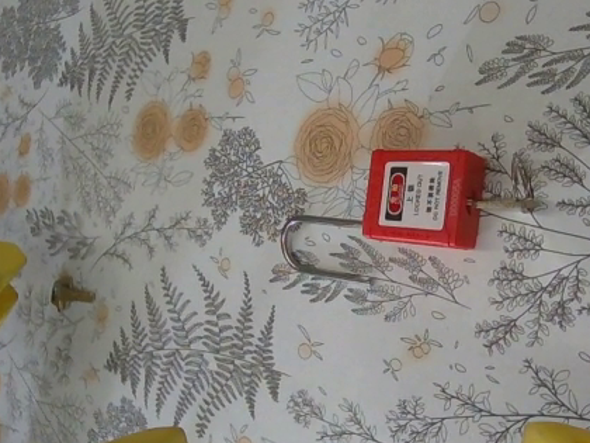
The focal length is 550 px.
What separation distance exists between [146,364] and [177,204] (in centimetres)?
10.3

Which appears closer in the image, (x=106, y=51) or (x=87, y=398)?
(x=87, y=398)

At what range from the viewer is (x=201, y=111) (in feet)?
1.13

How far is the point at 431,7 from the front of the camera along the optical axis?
249 mm

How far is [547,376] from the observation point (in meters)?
0.20

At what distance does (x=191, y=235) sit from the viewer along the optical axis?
33.9 cm

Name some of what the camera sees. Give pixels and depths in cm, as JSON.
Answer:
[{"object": "silver U-shackle", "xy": [287, 242], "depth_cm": 28.9}]

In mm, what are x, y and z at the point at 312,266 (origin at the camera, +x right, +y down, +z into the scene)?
(9, 23, 277)

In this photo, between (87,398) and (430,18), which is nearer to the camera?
(430,18)

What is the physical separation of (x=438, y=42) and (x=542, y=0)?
4.7 cm

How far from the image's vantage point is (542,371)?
0.20 m

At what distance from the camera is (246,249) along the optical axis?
308mm

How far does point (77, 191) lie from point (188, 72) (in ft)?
0.45

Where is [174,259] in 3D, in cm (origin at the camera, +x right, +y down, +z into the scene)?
(-7.3, 2.4, 34.7)

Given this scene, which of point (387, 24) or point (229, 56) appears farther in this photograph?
point (229, 56)

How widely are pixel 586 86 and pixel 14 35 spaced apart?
1.634 ft

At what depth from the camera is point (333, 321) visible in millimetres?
265

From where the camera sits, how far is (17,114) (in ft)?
1.65
